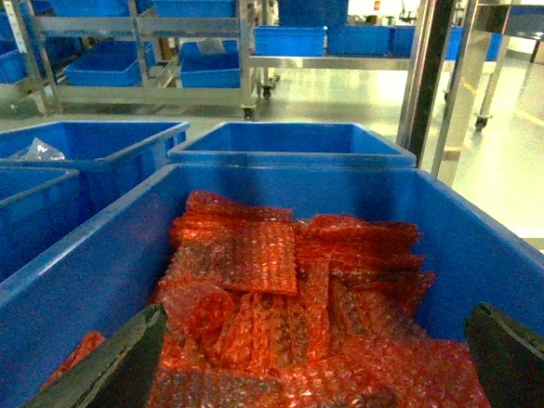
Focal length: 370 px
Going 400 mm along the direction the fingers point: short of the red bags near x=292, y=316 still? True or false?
False.
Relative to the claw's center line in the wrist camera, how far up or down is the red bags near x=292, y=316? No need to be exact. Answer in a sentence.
In tool coordinates, the vertical delta from the gripper's pointing axis to the red bags near x=292, y=316 is 167 mm down.
